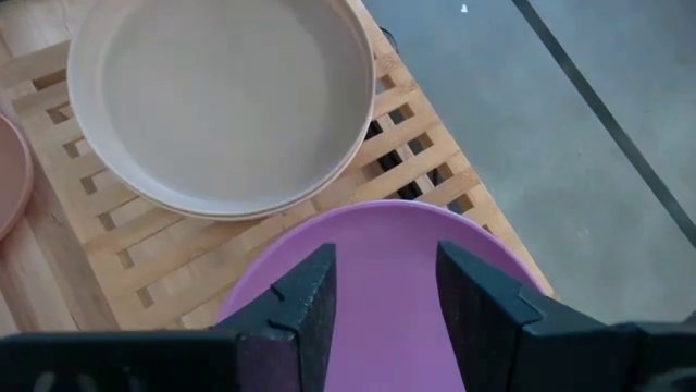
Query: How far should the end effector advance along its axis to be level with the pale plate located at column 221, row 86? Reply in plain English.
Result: Along the gripper's pointing direction, the pale plate located at column 221, row 86 lies ahead of the fingertips by 15.8 centimeters.
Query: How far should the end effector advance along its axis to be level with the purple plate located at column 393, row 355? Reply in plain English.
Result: Along the gripper's pointing direction, the purple plate located at column 393, row 355 lies ahead of the fingertips by 5.5 centimeters.
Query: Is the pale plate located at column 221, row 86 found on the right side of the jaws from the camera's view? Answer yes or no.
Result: No
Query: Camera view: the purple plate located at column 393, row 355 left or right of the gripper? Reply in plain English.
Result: To center on the purple plate located at column 393, row 355, the arm must translate right.
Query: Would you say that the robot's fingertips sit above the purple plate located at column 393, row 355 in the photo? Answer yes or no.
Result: Yes.
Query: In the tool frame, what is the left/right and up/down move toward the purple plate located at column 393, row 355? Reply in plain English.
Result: Aligning the claw with the purple plate located at column 393, row 355 in the gripper's own frame takes 1.2 centimeters right and 9.4 centimeters down.
